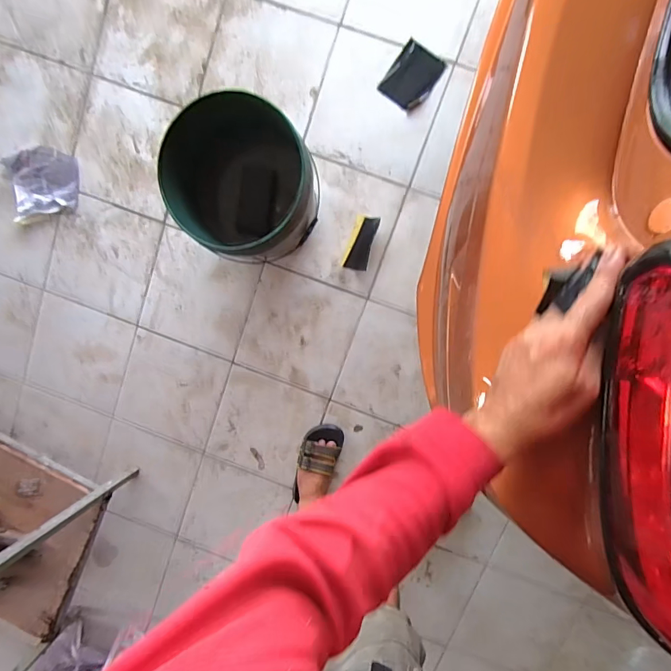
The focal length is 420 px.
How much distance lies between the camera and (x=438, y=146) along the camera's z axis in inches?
43.62

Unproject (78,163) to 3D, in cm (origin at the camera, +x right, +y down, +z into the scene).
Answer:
(-70.9, -46.4, 118.2)

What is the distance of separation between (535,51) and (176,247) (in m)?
0.97

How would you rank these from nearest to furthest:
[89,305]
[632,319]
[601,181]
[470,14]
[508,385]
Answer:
1. [632,319]
2. [508,385]
3. [601,181]
4. [470,14]
5. [89,305]

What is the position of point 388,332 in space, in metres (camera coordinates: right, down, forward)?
(0.143, -0.001, 1.154)

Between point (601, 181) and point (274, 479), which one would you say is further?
point (274, 479)

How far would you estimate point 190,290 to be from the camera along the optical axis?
1194 millimetres

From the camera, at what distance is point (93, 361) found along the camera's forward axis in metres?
1.25

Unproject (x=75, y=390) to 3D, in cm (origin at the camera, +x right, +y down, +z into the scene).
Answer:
(-79.8, 17.5, 125.3)

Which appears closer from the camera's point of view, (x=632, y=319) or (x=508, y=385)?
(x=632, y=319)

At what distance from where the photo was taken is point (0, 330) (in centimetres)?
125.6

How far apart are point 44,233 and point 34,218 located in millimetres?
49

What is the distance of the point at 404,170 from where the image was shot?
1113mm

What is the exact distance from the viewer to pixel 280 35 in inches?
44.02

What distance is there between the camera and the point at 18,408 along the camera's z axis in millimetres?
1264

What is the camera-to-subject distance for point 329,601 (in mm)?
294

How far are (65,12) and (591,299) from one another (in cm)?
146.4

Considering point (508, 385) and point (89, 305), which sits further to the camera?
point (89, 305)

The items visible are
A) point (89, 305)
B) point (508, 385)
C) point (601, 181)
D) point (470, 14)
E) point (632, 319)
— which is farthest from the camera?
point (89, 305)

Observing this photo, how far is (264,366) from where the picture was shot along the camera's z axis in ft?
3.89

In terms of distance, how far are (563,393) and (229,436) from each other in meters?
1.04

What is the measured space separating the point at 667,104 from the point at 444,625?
1344 millimetres

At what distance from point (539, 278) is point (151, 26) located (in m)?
1.23
